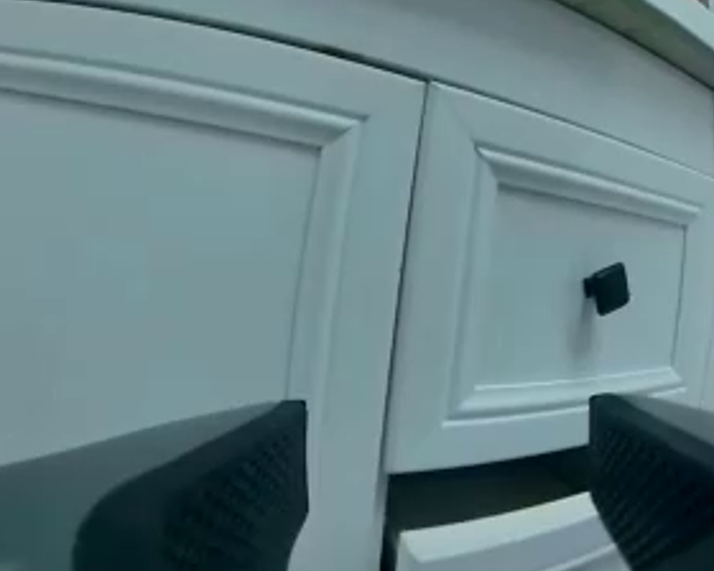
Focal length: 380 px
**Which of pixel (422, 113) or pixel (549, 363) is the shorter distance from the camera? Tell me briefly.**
That's pixel (422, 113).

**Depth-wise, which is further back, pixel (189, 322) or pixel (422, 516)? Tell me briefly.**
That's pixel (422, 516).

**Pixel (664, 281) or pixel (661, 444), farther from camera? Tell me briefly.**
I'd go with pixel (664, 281).

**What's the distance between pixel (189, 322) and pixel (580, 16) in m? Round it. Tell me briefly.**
It's about 0.31 m.

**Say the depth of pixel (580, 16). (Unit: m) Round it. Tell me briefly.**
I'd say 0.20 m.

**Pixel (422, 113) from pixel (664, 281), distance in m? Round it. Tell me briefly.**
Close to 0.23 m.

